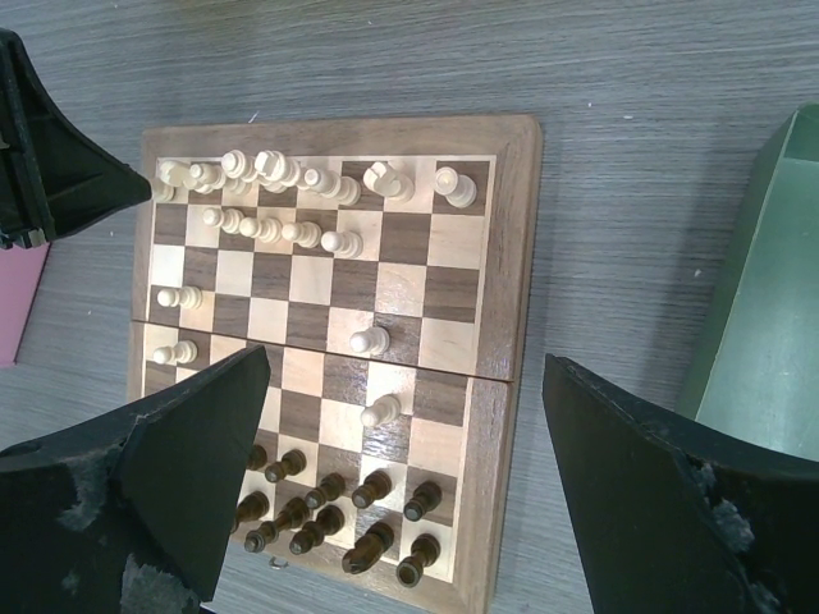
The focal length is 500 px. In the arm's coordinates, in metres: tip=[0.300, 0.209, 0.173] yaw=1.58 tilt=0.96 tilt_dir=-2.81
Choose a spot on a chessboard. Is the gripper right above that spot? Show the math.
Chessboard: pixel (437, 278)
Going straight down, the gripper lands at: (504, 343)
Gap right in the picture ≈ -0.038 m
Gap up in the picture ≈ 0.036 m
Picture right, in the arm's axes = (cos(yaw), sin(yaw)) = (cos(1.58), sin(1.58)) = (-0.009, 1.000)
Picture up, in the arm's axes = (-sin(yaw), cos(yaw)) = (-1.000, -0.009)
Move = gap right × picture right + gap up × picture up = -0.038 × (-0.009, 1.000) + 0.036 × (-1.000, -0.009) = (-0.036, -0.038) m
Goal = tip + move = (0.300, 0.209) + (-0.036, -0.038) = (0.264, 0.171) m
Distance to move = √((-0.036)² + (-0.038)²) = 0.052 m
Lined up (within 0.02 m)? 0.052 ≥ 0.02, so no
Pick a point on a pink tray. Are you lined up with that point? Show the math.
Pink tray: pixel (21, 265)
Going straight down, the gripper lands at: (504, 343)
Gap right in the picture ≈ -0.419 m
Gap up in the picture ≈ 0.055 m
Picture right, in the arm's axes = (cos(yaw), sin(yaw)) = (cos(1.58), sin(1.58)) = (-0.009, 1.000)
Picture up, in the arm's axes = (-sin(yaw), cos(yaw)) = (-1.000, -0.009)
Move = gap right × picture right + gap up × picture up = -0.419 × (-0.009, 1.000) + 0.055 × (-1.000, -0.009) = (-0.051, -0.419) m
Goal = tip + move = (0.300, 0.209) + (-0.051, -0.419) = (0.249, -0.210) m
Distance to move = √((-0.051)² + (-0.419)²) = 0.422 m
Lined up (within 0.02 m)? 0.422 ≥ 0.02, so no
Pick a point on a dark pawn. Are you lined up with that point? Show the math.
Dark pawn: pixel (425, 550)
Going straight down, the gripper lands at: (504, 343)
Gap right in the picture ≈ -0.042 m
Gap up in the picture ≈ -0.117 m
Picture right, in the arm's axes = (cos(yaw), sin(yaw)) = (cos(1.58), sin(1.58)) = (-0.009, 1.000)
Picture up, in the arm's axes = (-sin(yaw), cos(yaw)) = (-1.000, -0.009)
Move = gap right × picture right + gap up × picture up = -0.042 × (-0.009, 1.000) + (-0.117) × (-1.000, -0.009) = (0.117, -0.041) m
Goal = tip + move = (0.300, 0.209) + (0.117, -0.041) = (0.417, 0.168) m
Distance to move = √(0.117² + (-0.041)²) = 0.124 m
Lined up (within 0.02 m)? 0.124 ≥ 0.02, so no
